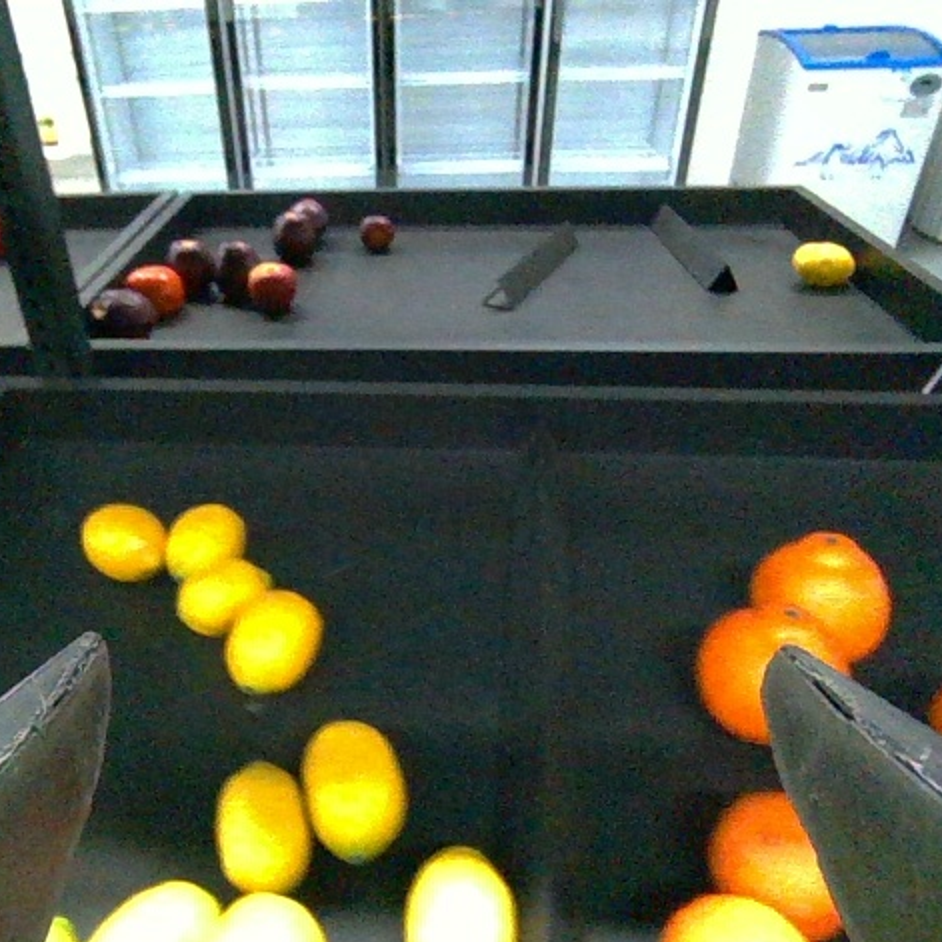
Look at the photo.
Please work out how wide the lemon located at (355,781) is.
about 0.063 metres
How far away does the lemon located at (355,781) sit from the point where this was shot?
about 0.491 metres
